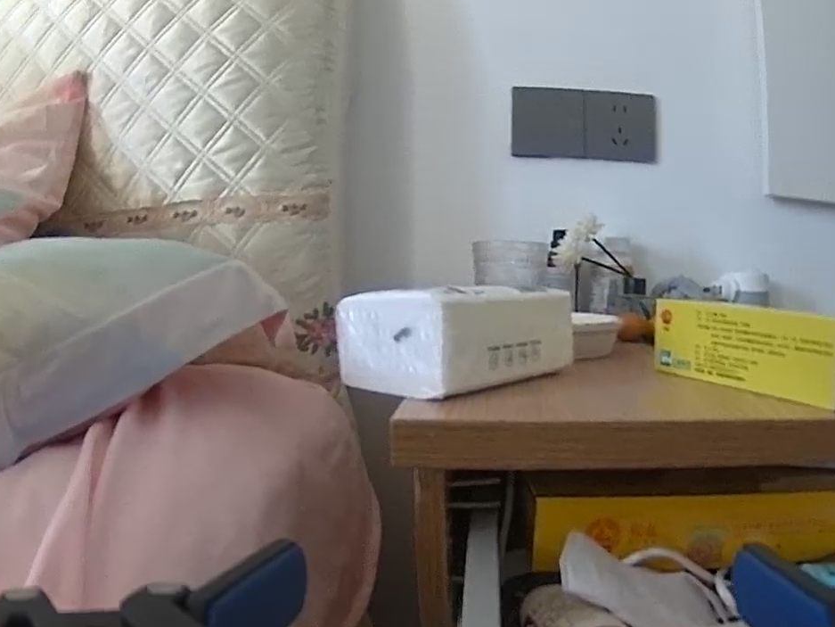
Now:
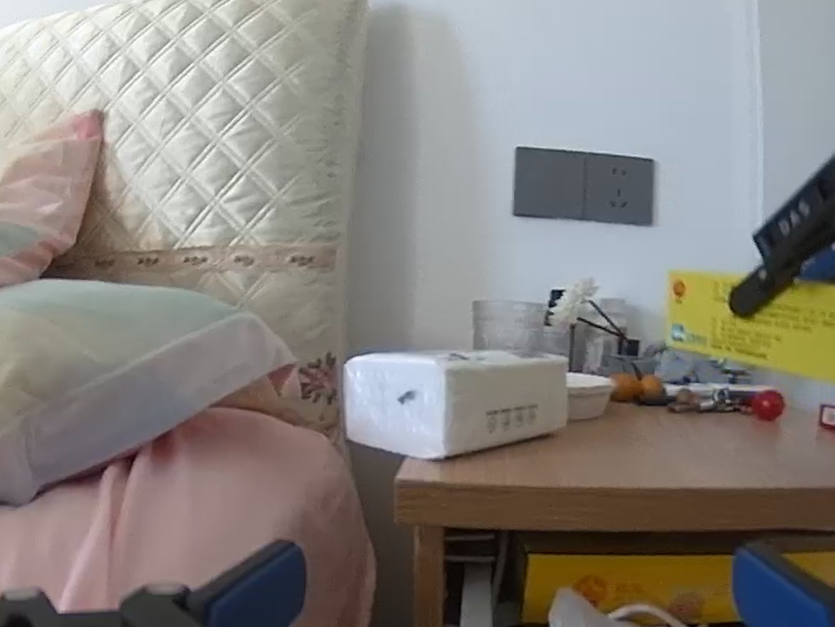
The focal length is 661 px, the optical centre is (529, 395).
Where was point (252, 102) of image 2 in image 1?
[238, 52]
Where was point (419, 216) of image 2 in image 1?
[414, 160]
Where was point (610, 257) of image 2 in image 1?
[613, 195]
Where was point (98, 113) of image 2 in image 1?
[81, 75]
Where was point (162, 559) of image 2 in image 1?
[143, 519]
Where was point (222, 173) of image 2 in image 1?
[209, 125]
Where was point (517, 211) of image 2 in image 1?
[515, 151]
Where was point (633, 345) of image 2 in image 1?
[639, 284]
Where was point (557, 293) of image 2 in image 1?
[560, 233]
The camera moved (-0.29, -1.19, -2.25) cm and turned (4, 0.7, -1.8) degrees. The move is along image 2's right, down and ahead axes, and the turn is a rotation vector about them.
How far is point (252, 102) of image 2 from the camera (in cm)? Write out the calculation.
In image 1: (238, 52)
Lens distortion: too large to triangulate
Depth by eye ~ 60.2 cm
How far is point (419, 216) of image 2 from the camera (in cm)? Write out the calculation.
In image 1: (414, 160)
Lens distortion: too large to triangulate
Depth by eye ~ 77.0 cm
